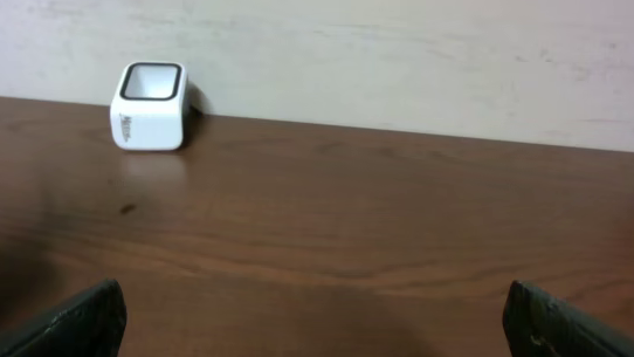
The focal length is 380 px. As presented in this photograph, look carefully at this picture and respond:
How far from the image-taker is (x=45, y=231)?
352mm

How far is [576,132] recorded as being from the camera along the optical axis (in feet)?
1.970

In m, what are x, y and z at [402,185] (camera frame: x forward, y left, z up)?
(0.475, -0.107, -0.009)

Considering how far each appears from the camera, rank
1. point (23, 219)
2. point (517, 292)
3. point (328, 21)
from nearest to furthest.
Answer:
point (517, 292) < point (23, 219) < point (328, 21)

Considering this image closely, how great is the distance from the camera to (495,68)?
0.557 m

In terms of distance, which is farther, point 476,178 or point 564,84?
point 564,84

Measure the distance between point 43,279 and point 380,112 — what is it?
0.477 metres

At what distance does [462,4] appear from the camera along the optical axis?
1.692ft

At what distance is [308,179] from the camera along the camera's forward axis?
0.468m

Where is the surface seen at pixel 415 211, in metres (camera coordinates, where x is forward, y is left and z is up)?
(0.429, -0.111, -0.037)

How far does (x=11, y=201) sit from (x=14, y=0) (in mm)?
352

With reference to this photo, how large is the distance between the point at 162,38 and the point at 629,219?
66.1cm

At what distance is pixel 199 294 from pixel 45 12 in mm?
522

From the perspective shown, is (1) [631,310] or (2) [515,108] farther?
(2) [515,108]

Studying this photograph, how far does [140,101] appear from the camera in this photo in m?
0.476

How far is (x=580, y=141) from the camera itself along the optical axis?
23.90 inches

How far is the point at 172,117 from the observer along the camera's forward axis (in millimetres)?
477

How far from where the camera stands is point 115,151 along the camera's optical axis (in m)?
0.492

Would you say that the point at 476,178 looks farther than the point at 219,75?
No

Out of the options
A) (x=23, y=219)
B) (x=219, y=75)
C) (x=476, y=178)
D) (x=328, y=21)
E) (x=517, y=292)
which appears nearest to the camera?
(x=517, y=292)

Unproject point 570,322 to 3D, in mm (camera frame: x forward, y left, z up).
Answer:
(70, -47, -26)

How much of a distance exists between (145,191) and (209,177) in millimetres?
74

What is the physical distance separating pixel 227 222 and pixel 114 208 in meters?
0.120
